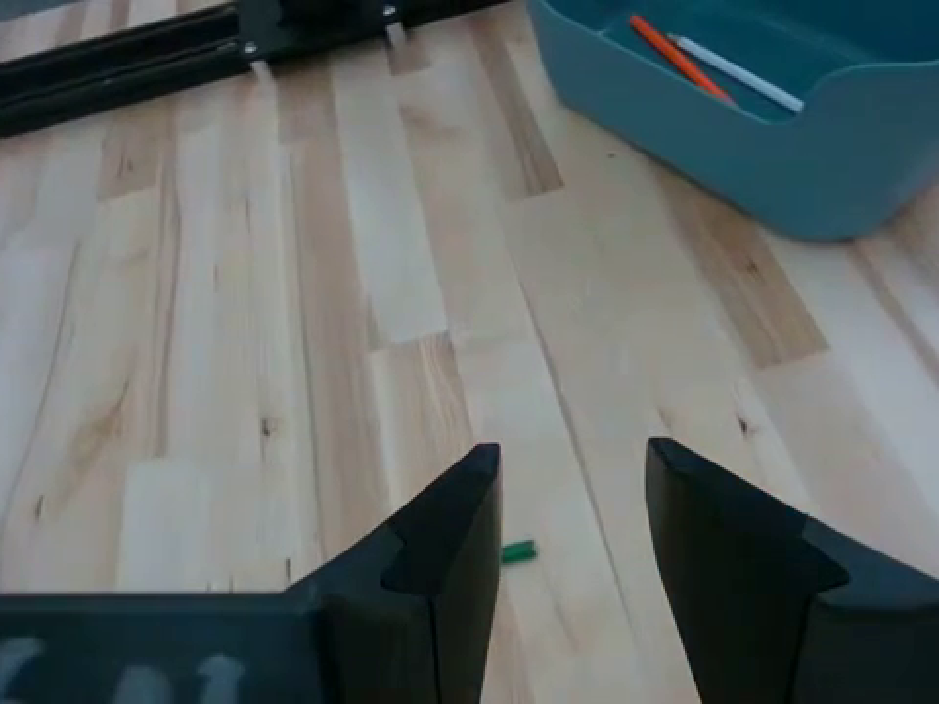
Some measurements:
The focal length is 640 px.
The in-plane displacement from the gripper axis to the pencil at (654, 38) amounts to 0.088m right and 0.115m up.
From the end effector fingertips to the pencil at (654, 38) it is 0.418m.
